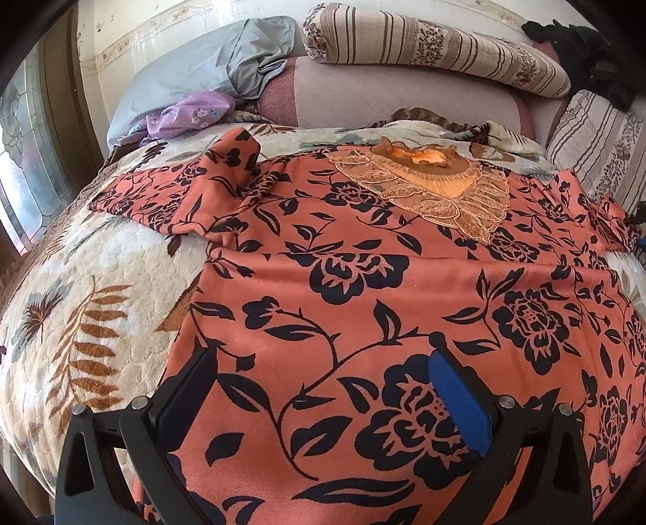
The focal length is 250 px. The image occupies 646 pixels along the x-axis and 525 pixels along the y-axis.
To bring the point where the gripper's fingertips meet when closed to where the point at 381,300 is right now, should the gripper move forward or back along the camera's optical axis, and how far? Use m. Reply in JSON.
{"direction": "forward", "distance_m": 0.023}

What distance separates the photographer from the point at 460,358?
0.117 m

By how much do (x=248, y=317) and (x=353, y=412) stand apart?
0.085m

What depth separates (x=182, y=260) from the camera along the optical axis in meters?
0.202

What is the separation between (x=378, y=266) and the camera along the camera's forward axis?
157 mm

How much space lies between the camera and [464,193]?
262 mm

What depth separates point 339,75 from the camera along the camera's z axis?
0.438m

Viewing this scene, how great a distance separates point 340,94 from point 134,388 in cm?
62.6

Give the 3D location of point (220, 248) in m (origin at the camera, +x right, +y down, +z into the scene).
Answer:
(-0.078, -0.022, 0.178)

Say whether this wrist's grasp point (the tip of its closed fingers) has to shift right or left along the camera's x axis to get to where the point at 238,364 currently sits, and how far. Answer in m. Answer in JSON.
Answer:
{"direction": "left", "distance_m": 0.046}

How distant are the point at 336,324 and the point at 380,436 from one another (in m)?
0.068

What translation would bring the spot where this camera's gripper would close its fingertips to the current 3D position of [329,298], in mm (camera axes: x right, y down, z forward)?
(5, -22, 26)

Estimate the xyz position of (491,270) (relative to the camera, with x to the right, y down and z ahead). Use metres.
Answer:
(0.121, -0.005, 0.147)

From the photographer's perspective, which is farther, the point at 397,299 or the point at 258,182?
the point at 258,182

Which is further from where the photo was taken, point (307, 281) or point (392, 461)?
point (307, 281)

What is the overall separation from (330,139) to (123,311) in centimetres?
41.8

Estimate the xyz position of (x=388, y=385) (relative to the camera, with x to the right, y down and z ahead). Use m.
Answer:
(0.033, 0.054, 0.114)

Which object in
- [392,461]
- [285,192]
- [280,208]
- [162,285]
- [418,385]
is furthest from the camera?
[285,192]

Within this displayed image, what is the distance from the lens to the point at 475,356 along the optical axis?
11.5cm

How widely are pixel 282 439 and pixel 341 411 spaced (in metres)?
0.032

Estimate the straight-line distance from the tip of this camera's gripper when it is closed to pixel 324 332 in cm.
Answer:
0.9

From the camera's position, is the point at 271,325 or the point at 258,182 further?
the point at 258,182

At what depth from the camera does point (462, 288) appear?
0.490ft

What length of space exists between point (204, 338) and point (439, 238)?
20.3cm

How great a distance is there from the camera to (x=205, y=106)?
1.379 ft

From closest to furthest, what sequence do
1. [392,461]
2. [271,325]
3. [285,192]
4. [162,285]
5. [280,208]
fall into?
1. [392,461]
2. [271,325]
3. [162,285]
4. [280,208]
5. [285,192]

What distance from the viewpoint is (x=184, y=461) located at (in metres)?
0.084
